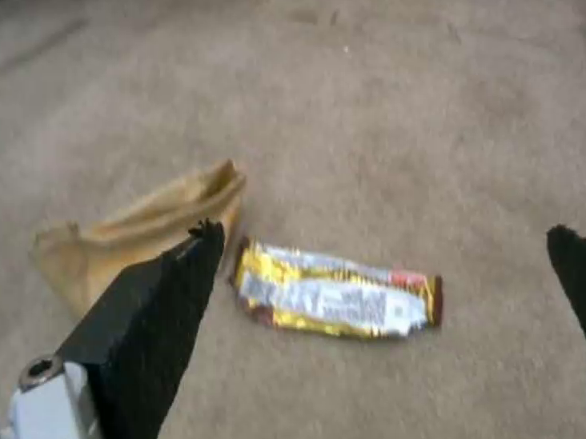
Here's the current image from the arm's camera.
Q: How long is the wrapper at its longest point? [millimetres]
A: 203 millimeters
Q: Compute the depth of the wrapper in camera coordinates. [millimetres]
A: 377 millimeters
Q: Estimate depth: the paper bag. [millimetres]
A: 384 millimeters
